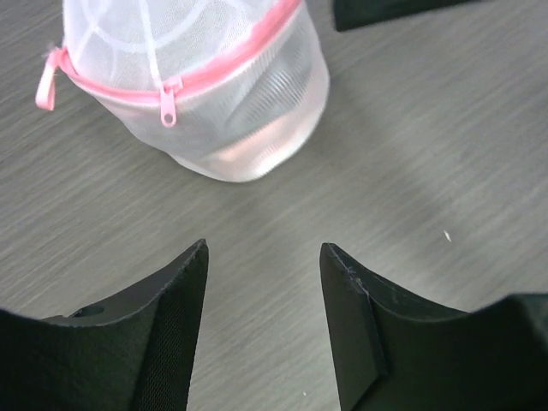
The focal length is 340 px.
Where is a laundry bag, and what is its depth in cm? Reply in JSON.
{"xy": [217, 83], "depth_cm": 17.4}
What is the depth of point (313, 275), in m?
0.306
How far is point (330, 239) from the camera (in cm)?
31.0
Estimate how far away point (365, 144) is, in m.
0.322
